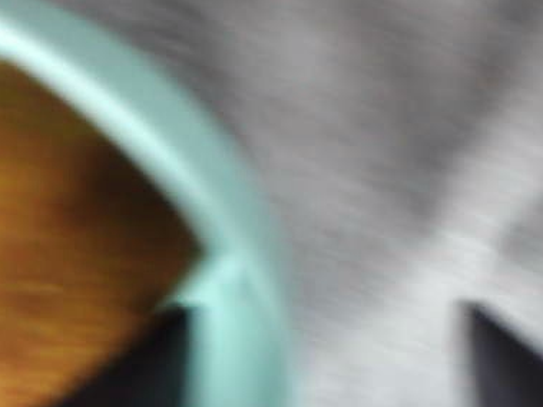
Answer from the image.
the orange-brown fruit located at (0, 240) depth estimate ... 10 cm
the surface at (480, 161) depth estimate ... 12 cm
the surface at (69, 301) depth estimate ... 10 cm
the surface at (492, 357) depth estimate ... 10 cm
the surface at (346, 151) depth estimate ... 13 cm
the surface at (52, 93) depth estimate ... 11 cm
